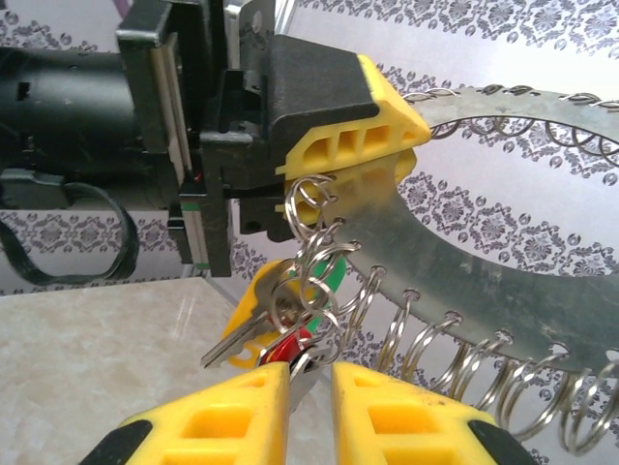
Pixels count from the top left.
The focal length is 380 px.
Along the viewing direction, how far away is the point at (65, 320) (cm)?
Around 54.1 cm

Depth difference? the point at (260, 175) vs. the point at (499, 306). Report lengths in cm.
Around 2.9 cm

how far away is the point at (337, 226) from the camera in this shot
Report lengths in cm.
Around 11.5 cm

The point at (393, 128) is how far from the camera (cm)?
Around 13.4 cm

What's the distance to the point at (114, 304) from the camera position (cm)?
Around 61.8 cm

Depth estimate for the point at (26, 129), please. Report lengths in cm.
Around 11.1 cm

